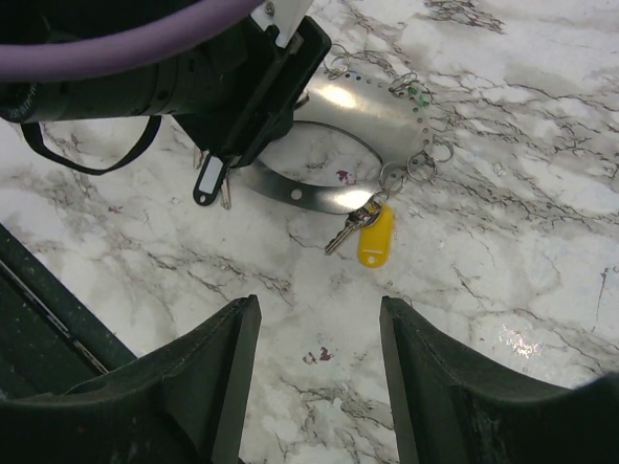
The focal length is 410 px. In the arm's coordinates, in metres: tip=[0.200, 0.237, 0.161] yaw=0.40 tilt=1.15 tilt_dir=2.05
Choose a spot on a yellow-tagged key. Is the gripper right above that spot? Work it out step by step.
Yellow-tagged key: pixel (375, 236)
Where the gripper would land: (364, 338)
Gap right in the image ≈ 0.011 m
Gap up in the image ≈ 0.073 m
Image right, in the arm's axes = (cos(yaw), sin(yaw)) = (cos(0.40), sin(0.40)) = (0.921, 0.389)
Image up, in the arm's axes = (-sin(yaw), cos(yaw)) = (-0.389, 0.921)
Move = gap right * image right + gap up * image up = 0.011 * (0.921, 0.389) + 0.073 * (-0.389, 0.921) = (-0.018, 0.072) m
New position = tip + move = (0.200, 0.237) + (-0.018, 0.072) = (0.182, 0.309) m
Distance to move = sqrt((-0.018)^2 + 0.072^2) = 0.074 m
Lined up (within 0.02 m)? 0.074 >= 0.02, so no
